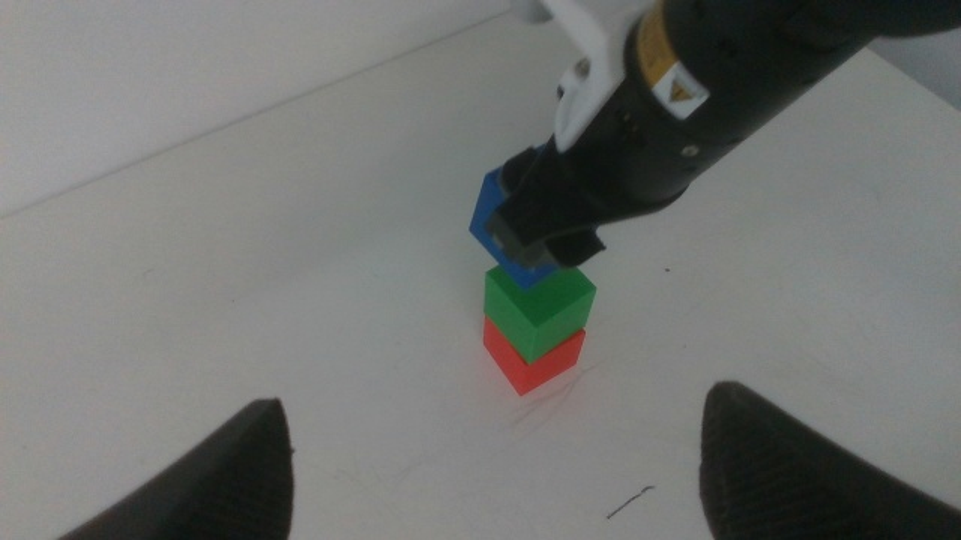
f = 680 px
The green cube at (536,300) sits 292 mm from the gripper's fingertips.
